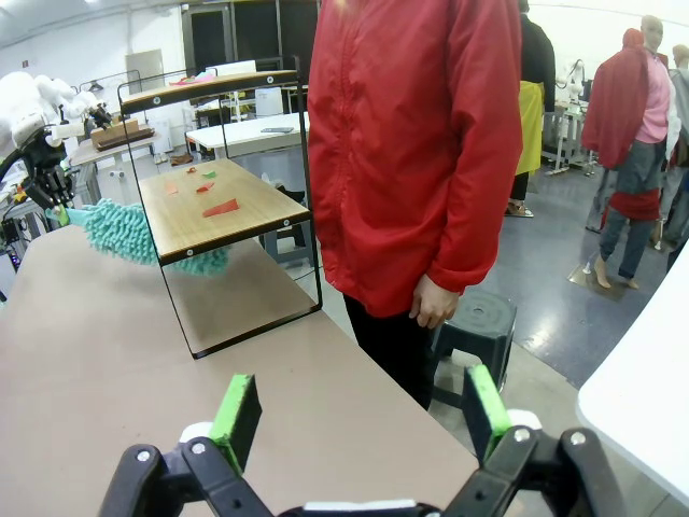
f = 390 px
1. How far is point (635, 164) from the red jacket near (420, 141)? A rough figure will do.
181 cm
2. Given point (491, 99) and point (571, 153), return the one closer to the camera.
point (491, 99)
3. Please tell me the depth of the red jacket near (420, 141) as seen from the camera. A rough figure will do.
54 cm
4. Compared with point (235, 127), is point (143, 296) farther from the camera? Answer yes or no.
no
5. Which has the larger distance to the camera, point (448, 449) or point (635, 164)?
point (635, 164)
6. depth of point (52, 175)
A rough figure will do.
58 cm
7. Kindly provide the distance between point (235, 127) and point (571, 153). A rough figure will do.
424 cm
